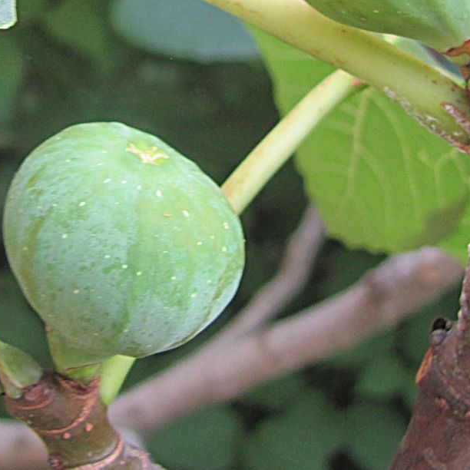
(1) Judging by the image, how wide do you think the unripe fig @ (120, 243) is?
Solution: 3.7 cm
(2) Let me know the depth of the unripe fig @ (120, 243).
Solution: 21.7 cm
